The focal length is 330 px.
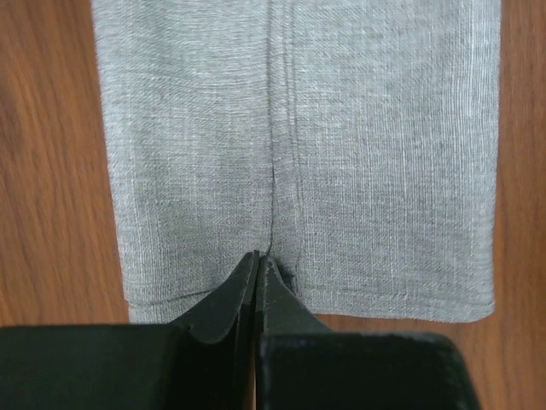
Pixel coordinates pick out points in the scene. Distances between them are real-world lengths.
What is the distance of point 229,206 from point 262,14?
0.083 meters

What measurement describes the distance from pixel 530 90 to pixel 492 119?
0.084ft

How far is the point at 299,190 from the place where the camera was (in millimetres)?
146

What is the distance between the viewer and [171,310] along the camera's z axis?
0.154 metres

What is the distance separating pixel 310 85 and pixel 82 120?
11.0 centimetres

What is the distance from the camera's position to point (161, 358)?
0.032 metres

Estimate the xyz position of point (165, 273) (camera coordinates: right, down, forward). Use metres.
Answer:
(-0.051, 0.030, 0.150)

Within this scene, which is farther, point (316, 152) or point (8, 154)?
point (8, 154)

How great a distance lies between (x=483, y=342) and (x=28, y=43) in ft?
0.843

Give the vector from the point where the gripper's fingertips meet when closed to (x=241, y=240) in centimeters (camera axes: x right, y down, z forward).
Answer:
(-0.9, -0.9, 0.6)

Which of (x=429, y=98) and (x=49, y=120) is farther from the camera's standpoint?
(x=49, y=120)

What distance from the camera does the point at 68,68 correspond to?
0.156m

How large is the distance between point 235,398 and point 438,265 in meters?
0.109

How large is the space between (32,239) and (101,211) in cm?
4.2

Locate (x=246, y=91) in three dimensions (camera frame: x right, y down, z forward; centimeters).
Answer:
(-1.4, -5.0, 14.4)

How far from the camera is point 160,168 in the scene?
0.479ft

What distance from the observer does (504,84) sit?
0.457 feet

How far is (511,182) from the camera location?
0.144 meters

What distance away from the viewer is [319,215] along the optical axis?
0.482ft

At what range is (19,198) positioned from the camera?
0.549 ft

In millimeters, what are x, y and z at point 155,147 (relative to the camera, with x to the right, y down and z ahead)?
(-53, -26, 144)

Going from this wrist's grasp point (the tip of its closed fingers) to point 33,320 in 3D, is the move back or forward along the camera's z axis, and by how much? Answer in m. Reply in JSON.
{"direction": "forward", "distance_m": 0.028}

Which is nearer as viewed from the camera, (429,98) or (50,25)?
(429,98)

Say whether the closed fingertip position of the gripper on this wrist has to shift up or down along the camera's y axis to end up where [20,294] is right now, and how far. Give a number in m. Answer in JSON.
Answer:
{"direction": "down", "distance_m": 0.022}

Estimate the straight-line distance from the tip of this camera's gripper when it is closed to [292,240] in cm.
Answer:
1.7
